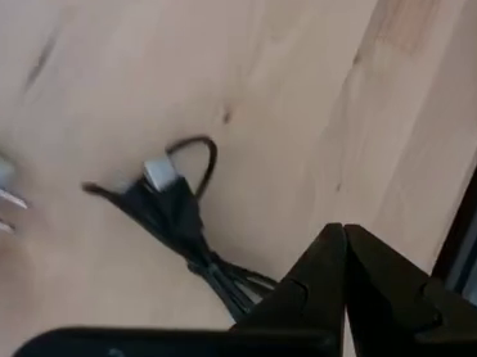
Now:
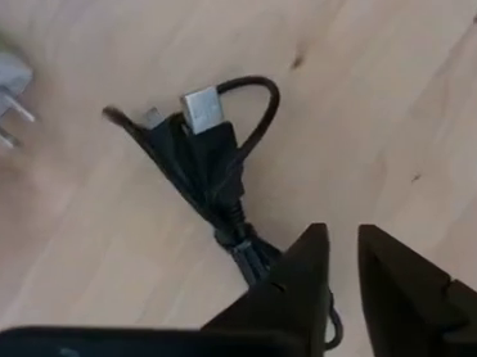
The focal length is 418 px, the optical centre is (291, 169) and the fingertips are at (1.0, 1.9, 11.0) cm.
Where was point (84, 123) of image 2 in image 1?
[63, 200]
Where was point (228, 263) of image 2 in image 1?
[204, 286]
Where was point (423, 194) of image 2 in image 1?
[347, 198]
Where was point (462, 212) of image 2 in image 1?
[380, 206]
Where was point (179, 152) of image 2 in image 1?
[148, 206]
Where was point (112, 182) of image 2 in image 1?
[95, 243]
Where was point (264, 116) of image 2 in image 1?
[208, 165]
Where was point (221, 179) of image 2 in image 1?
[184, 220]
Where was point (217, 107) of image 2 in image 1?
[170, 165]
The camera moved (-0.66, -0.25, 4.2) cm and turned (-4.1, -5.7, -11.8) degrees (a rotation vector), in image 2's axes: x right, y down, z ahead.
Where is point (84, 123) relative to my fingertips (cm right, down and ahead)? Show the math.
Match in image 1: (63, 200)
Lens distortion: small
With the camera's turn undone = (63, 200) rotated by (4.1, 5.7, 11.8) degrees = (115, 129)
Parallax in x = 115 − 84 = 31 px
Pixels from centre = 115 − 291 = -176 px
Depth = (focal length × move right − pixels from centre × move ahead) ÷ parallax = (418 × (-0.66) − (-176) × 4.2) ÷ 31 = (-275.88 − (-739.2)) ÷ 31 = 463.32 ÷ 31 = 14.9 cm
Right of the camera = (x − centre x) × depth ÷ focal length = (84 − 291) × 14.9 ÷ 418 = -7.4 cm
Down from the camera = (y − centre y) × depth ÷ focal length = (123 − 169) × 14.9 ÷ 418 = -1.6 cm
From the fingertips = (right, down, depth) − fingertips = (-7.4, -1.6, 14.9) − (1.0, 1.9, 11.0) = (-8.4, -3.5, 3.9) cm
Between the fingers? no
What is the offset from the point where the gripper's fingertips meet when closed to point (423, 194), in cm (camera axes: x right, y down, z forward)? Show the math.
Match in image 1: (347, 198)
Lens distortion: small
With the camera's turn undone = (347, 198) rotated by (4.1, 5.7, 11.8) degrees = (385, 184)
Parallax in x = 385 − 423 = -38 px
Pixels from centre = 385 − 291 = 94 px
Depth = (focal length × move right − pixels from centre × move ahead) ÷ parallax = (418 × (-0.66) − 94 × 4.2) ÷ (-38) = (-275.88 − 394.8) ÷ (-38) = -670.68 ÷ (-38) = 17.6 cm
Right of the camera = (x − centre x) × depth ÷ focal length = (423 − 291) × 17.6 ÷ 418 = 5.6 cm
Down from the camera = (y − centre y) × depth ÷ focal length = (194 − 169) × 17.6 ÷ 418 = 1.1 cm
From the fingertips = (right, down, depth) − fingertips = (5.6, 1.1, 17.6) − (1.0, 1.9, 11.0) = (4.6, -0.8, 6.6) cm
Between the fingers? no
